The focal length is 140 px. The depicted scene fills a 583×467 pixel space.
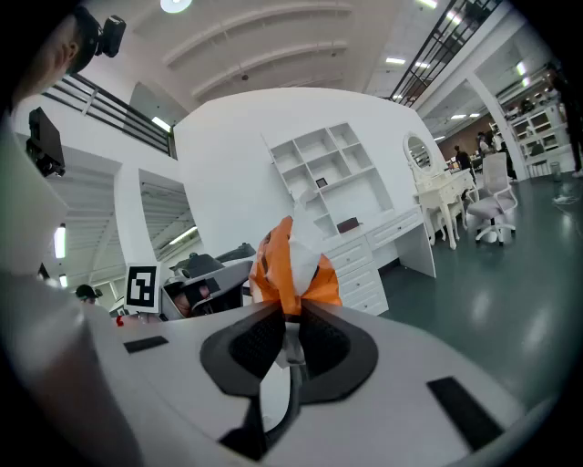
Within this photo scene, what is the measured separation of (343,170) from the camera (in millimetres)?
1437

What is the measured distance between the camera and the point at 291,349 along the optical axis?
0.310 feet

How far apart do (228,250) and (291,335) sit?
1.799 meters

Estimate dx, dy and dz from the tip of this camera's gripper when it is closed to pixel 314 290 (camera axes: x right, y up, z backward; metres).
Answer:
(0.025, 0.004, -0.002)

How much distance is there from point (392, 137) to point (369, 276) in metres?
1.977

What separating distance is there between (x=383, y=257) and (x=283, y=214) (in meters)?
1.369

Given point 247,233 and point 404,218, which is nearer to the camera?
point 404,218

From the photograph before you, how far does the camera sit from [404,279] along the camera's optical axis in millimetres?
1252

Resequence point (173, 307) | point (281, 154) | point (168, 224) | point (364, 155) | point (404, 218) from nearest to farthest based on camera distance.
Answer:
point (173, 307)
point (404, 218)
point (364, 155)
point (281, 154)
point (168, 224)

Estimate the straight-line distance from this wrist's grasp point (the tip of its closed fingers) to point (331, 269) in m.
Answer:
0.045

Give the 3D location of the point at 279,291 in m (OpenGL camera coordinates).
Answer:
(-0.011, -0.045, -0.100)

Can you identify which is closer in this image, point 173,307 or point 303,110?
point 173,307

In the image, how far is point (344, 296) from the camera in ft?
3.297

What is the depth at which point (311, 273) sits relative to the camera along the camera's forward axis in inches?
4.12

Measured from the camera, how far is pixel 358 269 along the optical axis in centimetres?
99.1

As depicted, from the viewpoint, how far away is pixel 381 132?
4.938 ft

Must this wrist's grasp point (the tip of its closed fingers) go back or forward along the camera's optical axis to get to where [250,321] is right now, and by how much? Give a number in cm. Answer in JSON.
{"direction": "back", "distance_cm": 3.7}

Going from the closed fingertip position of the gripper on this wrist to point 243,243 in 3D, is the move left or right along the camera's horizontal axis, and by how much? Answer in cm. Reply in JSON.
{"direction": "left", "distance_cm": 47.6}

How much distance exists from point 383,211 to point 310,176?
98.6 cm

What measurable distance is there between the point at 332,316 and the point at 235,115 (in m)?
2.504

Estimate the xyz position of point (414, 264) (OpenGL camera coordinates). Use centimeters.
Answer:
(139.3, -37.6, -124.9)

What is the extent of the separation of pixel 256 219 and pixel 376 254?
156.3cm

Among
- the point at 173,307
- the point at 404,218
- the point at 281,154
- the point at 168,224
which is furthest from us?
the point at 168,224

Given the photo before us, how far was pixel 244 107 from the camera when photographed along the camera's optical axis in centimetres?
158.3

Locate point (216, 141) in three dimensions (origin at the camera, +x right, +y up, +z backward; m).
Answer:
(-1.109, 1.304, -1.627)

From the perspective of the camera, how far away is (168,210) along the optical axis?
221.8 centimetres

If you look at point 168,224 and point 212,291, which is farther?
point 168,224
